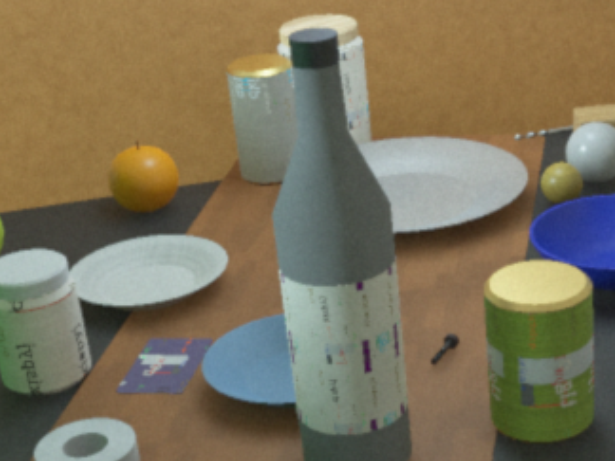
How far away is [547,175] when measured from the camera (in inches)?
51.53

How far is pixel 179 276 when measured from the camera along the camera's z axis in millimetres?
1253

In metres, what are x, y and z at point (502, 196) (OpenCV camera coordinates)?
(0.185, -0.033, 1.313)

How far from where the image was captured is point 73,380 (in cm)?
108.9

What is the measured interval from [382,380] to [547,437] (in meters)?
0.130

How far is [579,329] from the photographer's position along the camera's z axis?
3.006 ft

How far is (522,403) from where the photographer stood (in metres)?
0.935

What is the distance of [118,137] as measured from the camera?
1716mm

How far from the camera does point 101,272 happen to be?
4.141ft

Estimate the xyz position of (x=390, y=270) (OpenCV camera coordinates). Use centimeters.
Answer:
(5.3, 2.5, 88.7)

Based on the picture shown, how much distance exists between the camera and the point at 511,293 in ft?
3.026

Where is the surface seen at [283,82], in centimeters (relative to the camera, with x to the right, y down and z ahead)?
(-2.3, -14.8, 140.1)

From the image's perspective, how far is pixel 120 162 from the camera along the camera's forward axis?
4.540 ft
